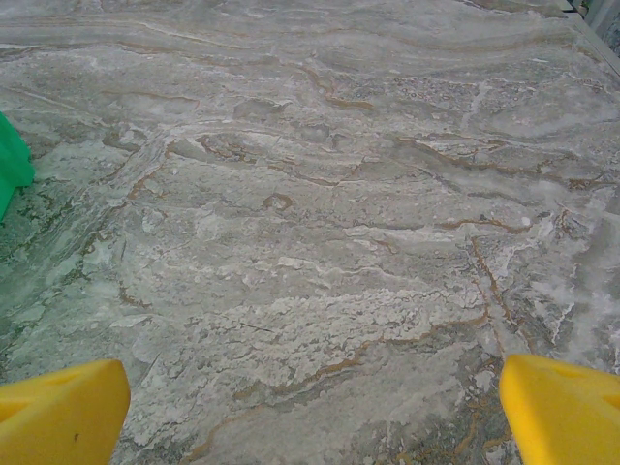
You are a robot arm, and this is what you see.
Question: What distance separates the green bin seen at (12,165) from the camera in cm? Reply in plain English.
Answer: Relative to the camera, the green bin seen at (12,165) sits at a depth of 18.9 centimetres.

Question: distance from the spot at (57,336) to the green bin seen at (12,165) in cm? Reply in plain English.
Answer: Straight-line distance, the spot at (57,336) to the green bin seen at (12,165): 9.8 centimetres.

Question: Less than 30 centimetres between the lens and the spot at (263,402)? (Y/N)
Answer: Y.

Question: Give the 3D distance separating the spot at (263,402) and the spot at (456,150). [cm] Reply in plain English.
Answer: The straight-line distance between the spot at (263,402) and the spot at (456,150) is 16.8 centimetres.

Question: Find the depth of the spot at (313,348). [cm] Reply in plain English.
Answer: The estimated depth of the spot at (313,348) from the camera is 15.0 centimetres.

